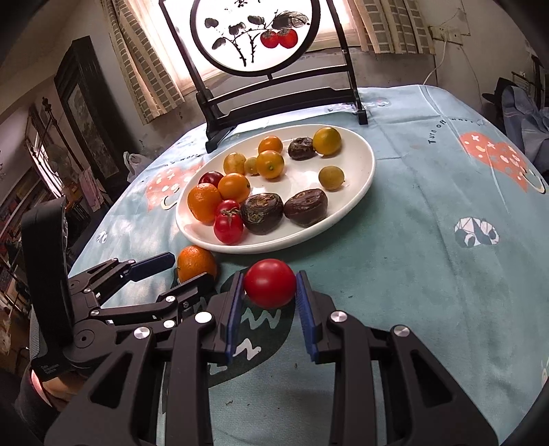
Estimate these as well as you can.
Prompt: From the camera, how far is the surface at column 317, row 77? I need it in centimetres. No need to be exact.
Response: 83 cm.

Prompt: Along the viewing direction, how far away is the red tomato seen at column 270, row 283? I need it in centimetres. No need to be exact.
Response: 11 cm.

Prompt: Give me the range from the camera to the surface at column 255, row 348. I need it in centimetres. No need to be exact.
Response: 14 cm.

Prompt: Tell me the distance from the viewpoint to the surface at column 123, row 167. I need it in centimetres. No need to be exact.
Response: 126 cm.

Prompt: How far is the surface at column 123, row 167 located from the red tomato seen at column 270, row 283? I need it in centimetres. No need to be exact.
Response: 167 cm.

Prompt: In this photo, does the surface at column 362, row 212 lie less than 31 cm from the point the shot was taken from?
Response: Yes.

